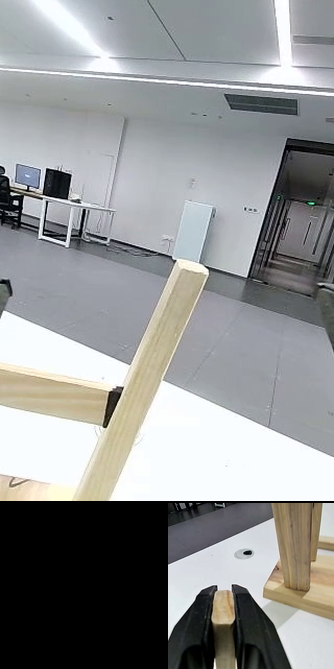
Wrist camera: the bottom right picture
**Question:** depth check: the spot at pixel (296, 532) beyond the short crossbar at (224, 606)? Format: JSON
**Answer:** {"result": true}

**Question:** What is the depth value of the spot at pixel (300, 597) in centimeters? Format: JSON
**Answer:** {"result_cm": 22.0}

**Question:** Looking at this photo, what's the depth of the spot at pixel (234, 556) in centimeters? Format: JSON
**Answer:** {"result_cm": 41.2}

